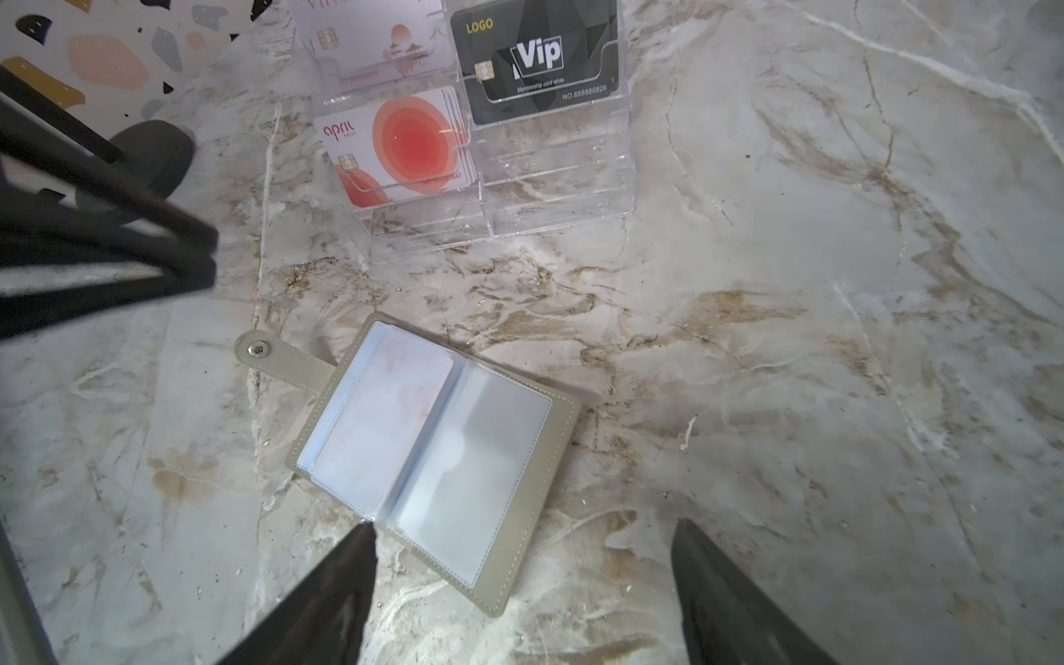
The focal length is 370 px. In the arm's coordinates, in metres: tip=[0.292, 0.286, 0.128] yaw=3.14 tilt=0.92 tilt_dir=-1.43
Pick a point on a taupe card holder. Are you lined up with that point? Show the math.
Taupe card holder: at (514, 557)
Spot straight below the gripper: (566, 533)
Offset right in the picture: about -0.024 m
Offset up in the picture: about -0.010 m
Picture right, in the arm's axes = (cos(yaw), sin(yaw)) = (cos(3.14), sin(3.14)) = (-1.000, 0.002)
Picture up, in the arm's axes = (-sin(yaw), cos(yaw)) = (-0.002, -1.000)
Move = offset right * picture right + offset up * picture up = -0.024 * (-1.000, 0.002) + (-0.010) * (-0.002, -1.000) = (0.024, 0.010) m
New position = tip + move = (0.292, 0.286) + (0.024, 0.010) = (0.316, 0.296) m
Length of the move = sqrt(0.024^2 + 0.010^2) = 0.026 m
Lined up (within 0.02 m)? 0.026 >= 0.02, so no
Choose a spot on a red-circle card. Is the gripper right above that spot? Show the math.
Red-circle card: at (398, 147)
Spot straight below the gripper: (566, 533)
Offset right in the picture: about -0.093 m
Offset up in the picture: about 0.208 m
Picture right, in the arm's axes = (cos(yaw), sin(yaw)) = (cos(3.14), sin(3.14)) = (-1.000, 0.002)
Picture up, in the arm's axes = (-sin(yaw), cos(yaw)) = (-0.002, -1.000)
Move = offset right * picture right + offset up * picture up = -0.093 * (-1.000, 0.002) + 0.208 * (-0.002, -1.000) = (0.093, -0.208) m
New position = tip + move = (0.292, 0.286) + (0.093, -0.208) = (0.385, 0.078) m
Length of the move = sqrt(0.093^2 + (-0.208)^2) = 0.228 m
Lined up (within 0.02 m)? 0.228 >= 0.02, so no
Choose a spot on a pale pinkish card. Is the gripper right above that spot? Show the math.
Pale pinkish card: at (385, 425)
Spot straight below the gripper: (566, 533)
Offset right in the picture: about -0.103 m
Offset up in the picture: about 0.052 m
Picture right, in the arm's axes = (cos(yaw), sin(yaw)) = (cos(3.14), sin(3.14)) = (-1.000, 0.002)
Picture up, in the arm's axes = (-sin(yaw), cos(yaw)) = (-0.002, -1.000)
Move = offset right * picture right + offset up * picture up = -0.103 * (-1.000, 0.002) + 0.052 * (-0.002, -1.000) = (0.103, -0.052) m
New position = tip + move = (0.292, 0.286) + (0.103, -0.052) = (0.395, 0.234) m
Length of the move = sqrt(0.103^2 + (-0.052)^2) = 0.115 m
Lined up (within 0.02 m)? 0.115 >= 0.02, so no
